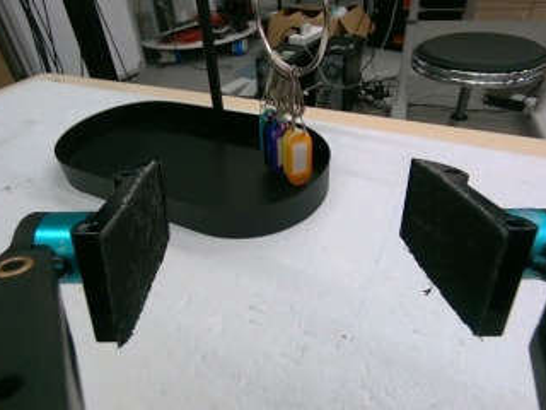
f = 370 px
Distance of the surface at (543,137) from camera < 0.97 meters?
a: Yes b: No
Answer: b
The surface at (125,94) or the surface at (545,91): which one is nearer the camera?
a: the surface at (545,91) b: the surface at (125,94)
Answer: b
Depth to the surface at (77,178), please.
a: 0.35 meters b: 0.49 meters c: 0.70 meters
Answer: a
What's the camera depth reading for the surface at (464,147)?
a: 0.72 meters b: 0.38 meters
Answer: b
Is the surface at (328,81) nearer to the camera than the surface at (400,57), or the other way round?
a: the surface at (400,57) b: the surface at (328,81)
Answer: b
I need the actual distance from the surface at (400,57) to the surface at (77,178), not the on-screen one.
a: 0.73 meters b: 1.37 meters c: 4.83 meters d: 2.57 meters
Answer: d
Distance, the surface at (545,91) to the surface at (543,137)?
a: 0.55 meters b: 0.24 meters c: 0.36 meters d: 0.16 meters
Answer: b
